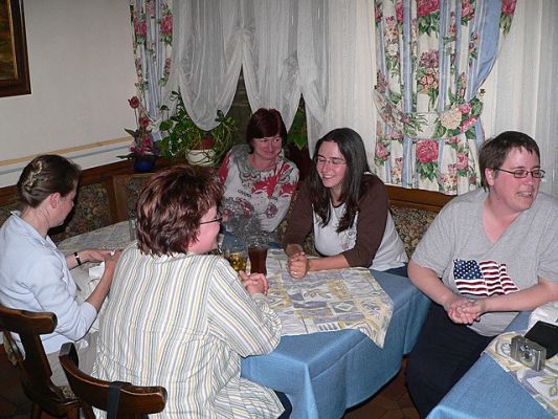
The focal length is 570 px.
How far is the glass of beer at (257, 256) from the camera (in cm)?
216.8
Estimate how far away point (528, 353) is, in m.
1.51
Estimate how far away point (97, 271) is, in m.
2.21
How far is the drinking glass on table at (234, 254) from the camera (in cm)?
220.9
